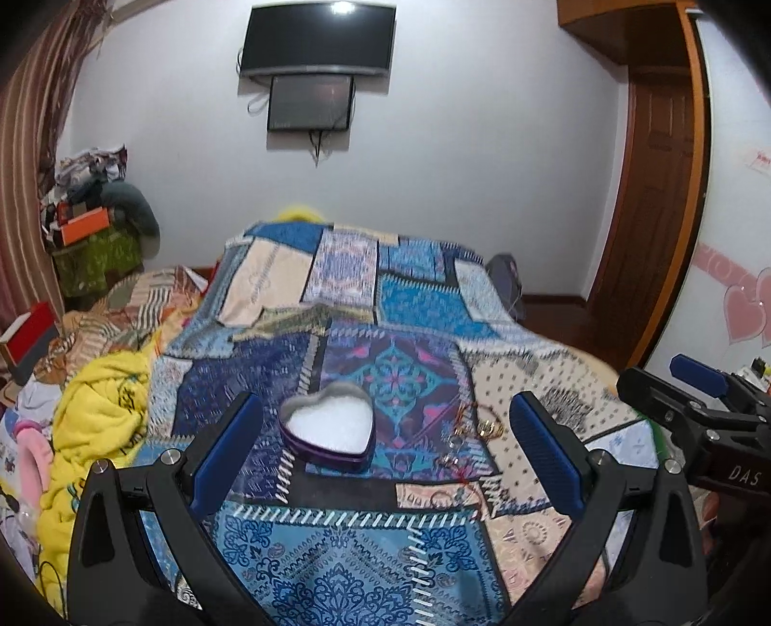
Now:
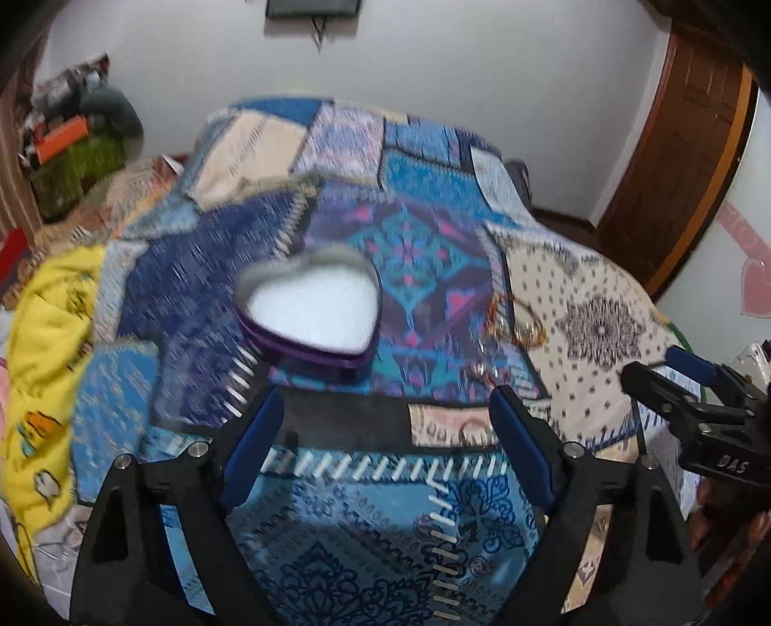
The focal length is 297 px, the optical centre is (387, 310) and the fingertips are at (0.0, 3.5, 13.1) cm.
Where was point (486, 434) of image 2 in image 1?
[450, 500]
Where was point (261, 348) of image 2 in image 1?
[297, 451]
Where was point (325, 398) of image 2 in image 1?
[342, 481]
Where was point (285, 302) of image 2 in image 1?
[312, 422]
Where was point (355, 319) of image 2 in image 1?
[358, 431]
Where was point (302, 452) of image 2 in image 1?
[329, 512]
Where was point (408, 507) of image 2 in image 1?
[395, 542]
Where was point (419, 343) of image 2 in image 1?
[403, 444]
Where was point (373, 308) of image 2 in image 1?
[369, 424]
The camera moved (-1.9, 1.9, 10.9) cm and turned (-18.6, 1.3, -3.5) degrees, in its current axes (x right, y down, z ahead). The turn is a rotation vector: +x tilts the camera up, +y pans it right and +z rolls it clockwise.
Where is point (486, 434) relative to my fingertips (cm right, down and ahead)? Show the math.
Match in image 1: (450, 500)
Lens distortion: noticeable, but triangulation still works here
Corrected for the turn = (450, 500) rotated by (18.6, -1.3, 3.5) degrees = (428, 386)
Parallax in x = 428 − 486 = -58 px
Pixels from centre = 428 − 387 = 41 px
Depth = (focal length × move right − pixels from centre × move ahead) ÷ parallax = (297 × (-1.9) − 41 × 10.9) ÷ (-58) = (-564.3 − 446.9) ÷ (-58) = -1011.2 ÷ (-58) = 17.4 cm
Right of the camera ≈ 6.5 cm
Down from the camera ≈ 8.1 cm
From the fingertips = (right, down, depth) − fingertips = (6.5, 8.1, 17.4) − (0.0, 3.5, 13.1) = (6.5, 4.6, 4.3) cm
Between the fingers? no
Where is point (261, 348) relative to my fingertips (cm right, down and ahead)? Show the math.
Match in image 1: (297, 451)
Lens distortion: too large to triangulate
Estimated depth ≈ 17.5 cm
Right of the camera ≈ -8.0 cm
Down from the camera ≈ 2.4 cm
From the fingertips = (right, down, depth) − fingertips = (-8.0, 2.4, 17.5) − (0.0, 3.5, 13.1) = (-8.0, -1.1, 4.4) cm
Between the fingers? no
